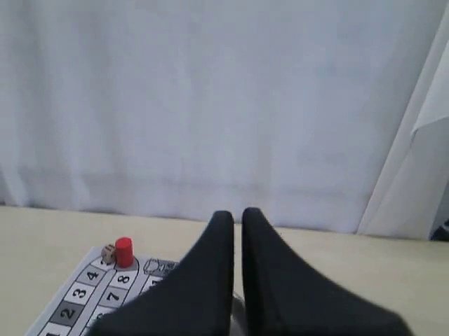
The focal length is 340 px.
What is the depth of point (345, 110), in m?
0.76
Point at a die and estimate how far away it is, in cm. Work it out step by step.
Location: (108, 252)
Edges: (108, 244), (108, 264)
Apparent span = 264 - 244 = 20 px
Physical span ≈ 4.3 cm
Depth = focal length × physical span / apparent span = 340 × 4.3 / 20 = 73.1 cm
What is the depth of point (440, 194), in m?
0.84
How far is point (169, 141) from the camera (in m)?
0.82
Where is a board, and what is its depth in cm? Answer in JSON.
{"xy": [99, 287], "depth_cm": 69.7}
